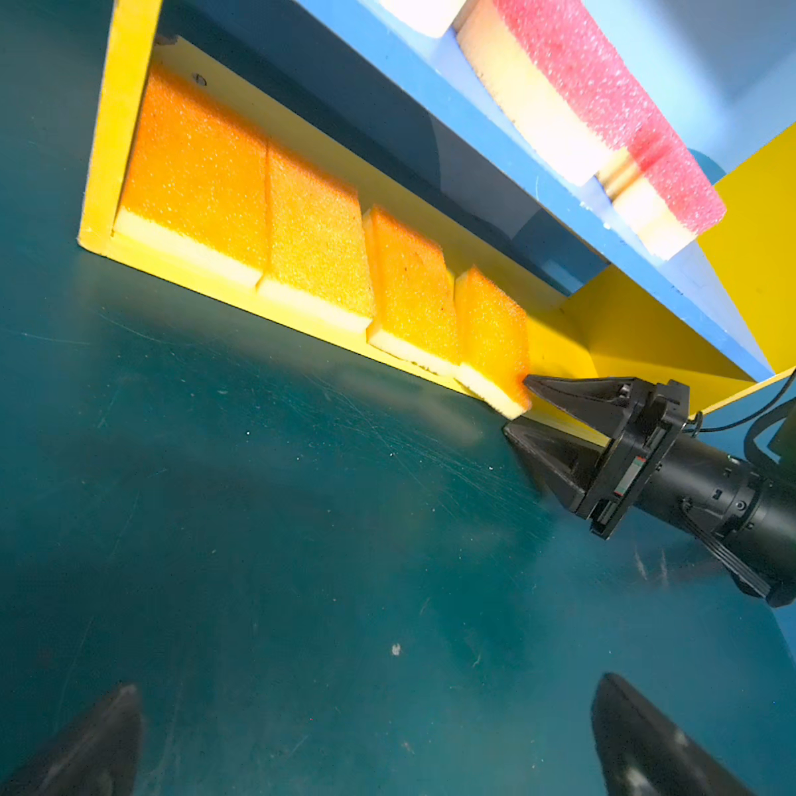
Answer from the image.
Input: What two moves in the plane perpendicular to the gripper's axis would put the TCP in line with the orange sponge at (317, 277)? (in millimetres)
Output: Left: 24 mm / up: 50 mm.
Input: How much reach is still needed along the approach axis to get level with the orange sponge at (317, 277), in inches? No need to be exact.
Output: Approximately 8 in.
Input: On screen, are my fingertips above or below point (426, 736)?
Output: Above.
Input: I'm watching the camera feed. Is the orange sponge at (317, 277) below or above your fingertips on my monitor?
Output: Above.
